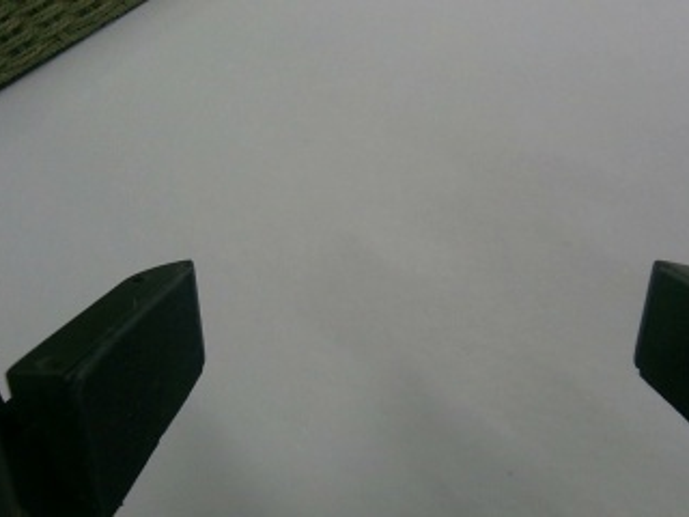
Say the depth of the surface at 343,347.
Answer:
about 19.5 cm
Which is at a greater distance from the camera, the surface at 328,306 or the surface at 190,149?
Answer:
the surface at 190,149
Does the camera see the surface at 332,309 from a shorter distance than the surface at 380,52? Yes or no?
Answer:
yes
distance from camera to the surface at 306,95?
Answer:
about 27.9 cm
What's the depth of the surface at 681,268 in this frame?
Answer:
about 8.4 cm
Length of the straight line joining the surface at 306,95 and the surface at 328,306?
Answer:
about 14.0 cm
Give me the direct distance from the surface at 343,347 to the surface at 681,268.
Answer:
about 13.3 cm
How long would a straight line from the surface at 190,149 to the surface at 332,309 be?
Answer:
about 14.0 cm
